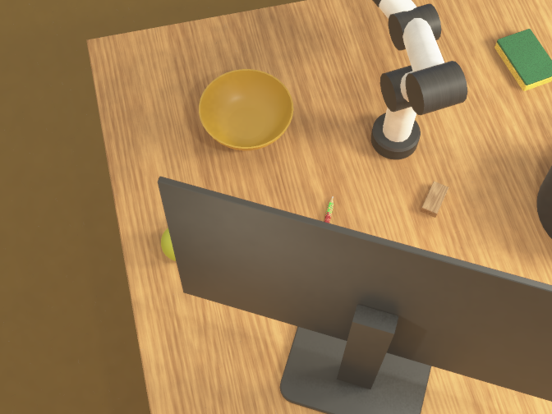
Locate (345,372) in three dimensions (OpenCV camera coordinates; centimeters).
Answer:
(10.5, 24.9, 128.2)

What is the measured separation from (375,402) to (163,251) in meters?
0.417

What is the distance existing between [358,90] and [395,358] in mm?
517

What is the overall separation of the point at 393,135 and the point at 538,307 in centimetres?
58.9

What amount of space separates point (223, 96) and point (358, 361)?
1.902 feet

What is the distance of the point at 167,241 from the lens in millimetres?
1382

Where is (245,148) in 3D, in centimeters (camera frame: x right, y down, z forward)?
(-5.3, -10.1, 146.3)

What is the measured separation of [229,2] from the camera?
8.419ft

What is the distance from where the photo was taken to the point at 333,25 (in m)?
1.653

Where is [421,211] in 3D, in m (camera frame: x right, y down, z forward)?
(0.252, 0.008, 1.469)

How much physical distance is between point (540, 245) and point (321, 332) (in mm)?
451

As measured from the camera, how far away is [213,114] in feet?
5.037

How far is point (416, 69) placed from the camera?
1.310 meters

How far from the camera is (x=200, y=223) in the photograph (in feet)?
3.366

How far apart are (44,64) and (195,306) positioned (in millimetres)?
1326

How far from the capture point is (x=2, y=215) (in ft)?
7.330

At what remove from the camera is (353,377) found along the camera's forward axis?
1291 mm

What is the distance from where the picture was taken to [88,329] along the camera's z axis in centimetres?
209.5
